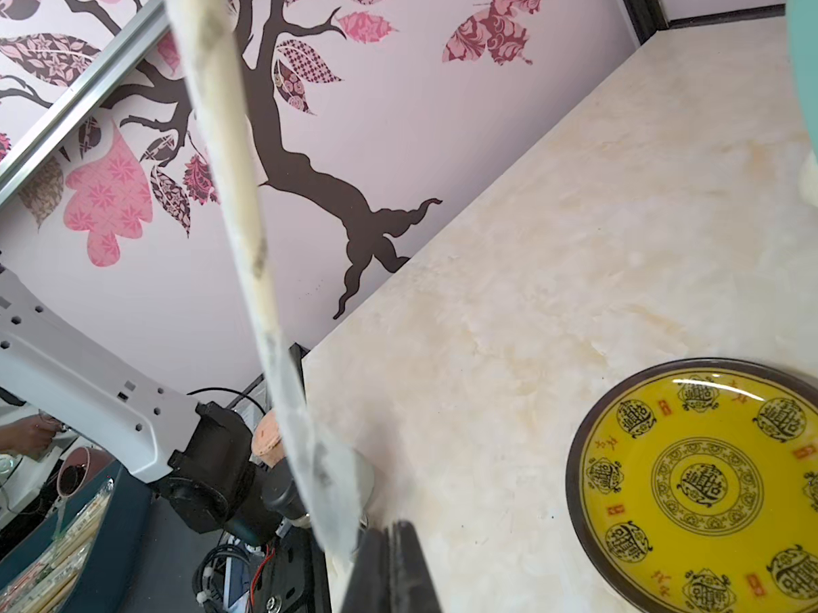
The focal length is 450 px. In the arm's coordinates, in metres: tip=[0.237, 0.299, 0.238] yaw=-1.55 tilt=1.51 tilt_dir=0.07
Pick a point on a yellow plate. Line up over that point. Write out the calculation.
Yellow plate: pixel (729, 493)
Going straight down, the gripper lands: below the image
Error right in the image ≈ 0.079 m
Error up in the image ≈ 0.109 m
Image right, in the arm's axes = (cos(yaw), sin(yaw)) = (cos(-1.55), sin(-1.55)) = (0.021, -1.000)
Image up, in the arm's axes = (-sin(yaw), cos(yaw)) = (1.000, 0.021)
Move = error right × image right + error up × image up = 0.079 × (0.021, -1.000) + 0.109 × (1.000, 0.021) = (0.111, -0.077) m
New position = tip + move = (0.237, 0.299) + (0.111, -0.077) = (0.348, 0.222) m
Distance to move = √(0.111² + (-0.077)²) = 0.135 m
Lined up already (within 0.02 m)? 0.135 ≥ 0.02, so no
